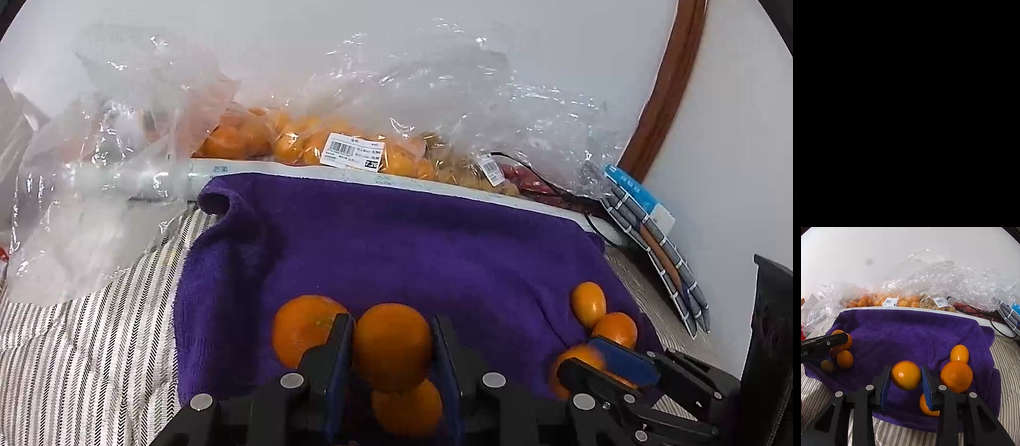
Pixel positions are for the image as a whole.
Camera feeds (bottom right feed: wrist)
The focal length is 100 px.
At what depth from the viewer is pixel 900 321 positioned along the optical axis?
246mm

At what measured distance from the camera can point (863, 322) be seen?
0.26 meters

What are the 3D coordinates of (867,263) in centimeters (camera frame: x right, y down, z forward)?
(-17.7, -30.9, 33.0)

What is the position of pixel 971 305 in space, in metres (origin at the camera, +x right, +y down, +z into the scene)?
(0.165, -0.086, 0.239)

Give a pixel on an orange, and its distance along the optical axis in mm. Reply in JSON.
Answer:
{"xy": [906, 375], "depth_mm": 99}

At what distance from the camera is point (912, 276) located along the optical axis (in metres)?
0.33

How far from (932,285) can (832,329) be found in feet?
1.05

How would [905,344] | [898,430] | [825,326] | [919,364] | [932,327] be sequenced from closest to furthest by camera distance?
[898,430]
[919,364]
[905,344]
[932,327]
[825,326]

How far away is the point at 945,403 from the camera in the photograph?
0.06 metres

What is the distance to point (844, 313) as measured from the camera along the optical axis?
23.3cm

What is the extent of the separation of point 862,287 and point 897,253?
215 mm

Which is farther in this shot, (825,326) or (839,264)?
(839,264)

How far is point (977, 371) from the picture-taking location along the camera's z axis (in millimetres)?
131

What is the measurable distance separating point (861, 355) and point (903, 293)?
237 mm

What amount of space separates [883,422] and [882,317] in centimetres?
22.7

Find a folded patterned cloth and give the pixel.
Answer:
(1018,321)

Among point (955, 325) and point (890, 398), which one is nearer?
point (890, 398)

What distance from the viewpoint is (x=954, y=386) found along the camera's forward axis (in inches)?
3.85

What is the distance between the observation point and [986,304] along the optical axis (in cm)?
22.3
